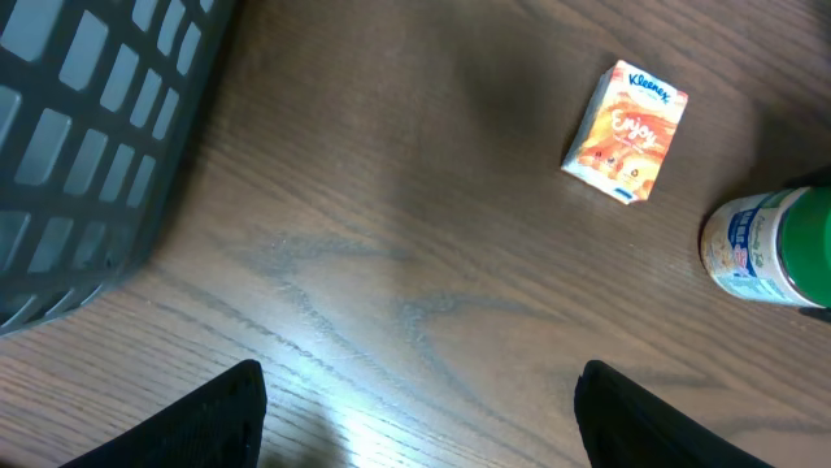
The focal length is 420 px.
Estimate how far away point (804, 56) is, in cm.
29.5
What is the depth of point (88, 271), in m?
0.19
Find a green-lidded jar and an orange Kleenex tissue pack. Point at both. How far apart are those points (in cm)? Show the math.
Green-lidded jar: pixel (766, 238), depth ≈ 22.9 cm
Orange Kleenex tissue pack: pixel (618, 150), depth ≈ 24.9 cm
Gap across the image ≈ 9.0 cm
Depth gap = 24.9 − 22.9 = 2.0 cm
Total distance = √(gap across the image² + depth gap²) = √(9.0² + 2.0²) = 9.2 cm
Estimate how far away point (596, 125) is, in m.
0.25
